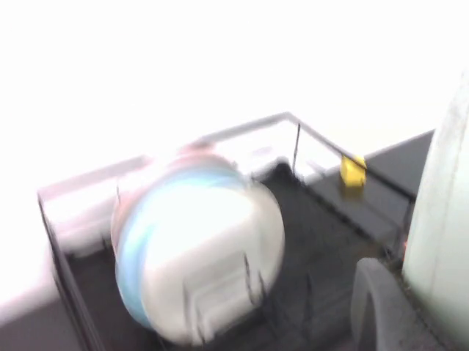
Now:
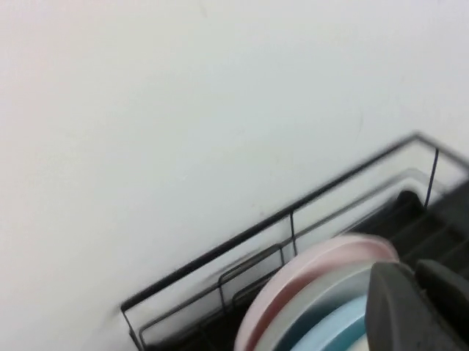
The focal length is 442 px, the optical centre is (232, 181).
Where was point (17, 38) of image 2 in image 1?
out of view
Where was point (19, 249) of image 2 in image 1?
out of view
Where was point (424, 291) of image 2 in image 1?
on the gripper
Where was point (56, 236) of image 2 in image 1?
out of view
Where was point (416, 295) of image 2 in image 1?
on the gripper
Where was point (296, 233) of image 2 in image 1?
hidden
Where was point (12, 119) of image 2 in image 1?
out of view
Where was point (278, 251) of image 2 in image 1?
hidden
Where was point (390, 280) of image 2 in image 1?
on the gripper
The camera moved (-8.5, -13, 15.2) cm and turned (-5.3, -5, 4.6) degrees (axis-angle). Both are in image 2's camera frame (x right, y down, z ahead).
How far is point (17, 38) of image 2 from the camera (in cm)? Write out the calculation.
In image 1: out of view, so can't triangulate
Depth: about 28.7 cm
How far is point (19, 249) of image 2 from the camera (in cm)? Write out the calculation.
In image 1: out of view, so can't triangulate
Depth: about 37.6 cm
